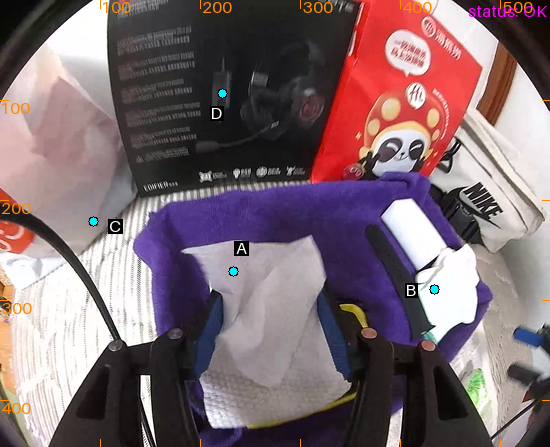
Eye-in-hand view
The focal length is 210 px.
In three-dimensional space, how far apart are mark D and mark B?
around 26.9 cm

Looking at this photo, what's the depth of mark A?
around 12.6 cm

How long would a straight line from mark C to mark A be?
around 16.4 cm

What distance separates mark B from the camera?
around 16.1 cm

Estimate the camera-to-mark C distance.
around 15.7 cm

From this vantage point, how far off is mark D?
around 14.5 cm

